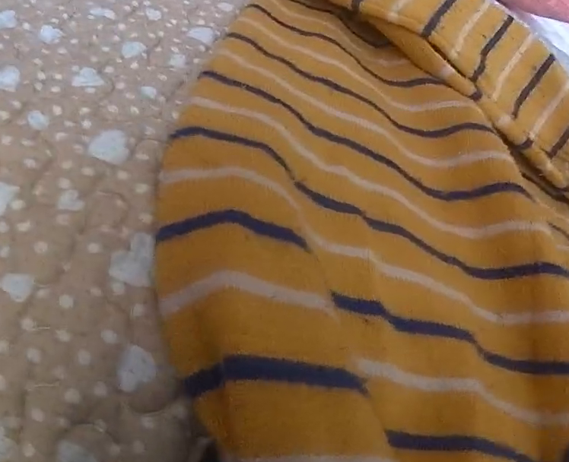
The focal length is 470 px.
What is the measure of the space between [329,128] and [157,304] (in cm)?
11.0

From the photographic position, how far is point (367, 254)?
0.514 ft

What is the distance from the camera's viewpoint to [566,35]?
760 mm

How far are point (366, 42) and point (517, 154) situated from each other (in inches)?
4.64

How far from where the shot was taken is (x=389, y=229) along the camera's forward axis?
0.17 m

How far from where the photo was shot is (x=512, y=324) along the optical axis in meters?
0.16

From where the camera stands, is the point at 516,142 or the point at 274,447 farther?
the point at 516,142

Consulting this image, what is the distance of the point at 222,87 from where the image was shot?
0.593ft

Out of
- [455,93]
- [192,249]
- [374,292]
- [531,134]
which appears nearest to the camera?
[192,249]

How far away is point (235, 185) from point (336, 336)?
0.178ft

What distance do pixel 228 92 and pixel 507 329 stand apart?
14.3 cm

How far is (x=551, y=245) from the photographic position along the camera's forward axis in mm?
170

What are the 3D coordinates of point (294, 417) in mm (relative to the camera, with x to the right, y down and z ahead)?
(1, 41, 98)

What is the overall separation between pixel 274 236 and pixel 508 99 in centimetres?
21.8

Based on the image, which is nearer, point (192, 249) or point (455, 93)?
point (192, 249)

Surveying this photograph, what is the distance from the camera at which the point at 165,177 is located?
0.14m

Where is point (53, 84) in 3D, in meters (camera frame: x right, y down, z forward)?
(-0.089, -0.057, 0.156)

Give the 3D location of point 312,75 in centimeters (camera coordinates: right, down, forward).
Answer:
(1.0, -7.5, 21.9)

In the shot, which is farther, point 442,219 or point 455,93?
point 455,93

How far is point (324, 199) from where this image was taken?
0.548 ft

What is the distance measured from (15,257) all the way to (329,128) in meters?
0.13

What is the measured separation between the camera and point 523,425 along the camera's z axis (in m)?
0.14

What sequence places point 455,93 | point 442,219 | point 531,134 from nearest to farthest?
1. point 442,219
2. point 455,93
3. point 531,134
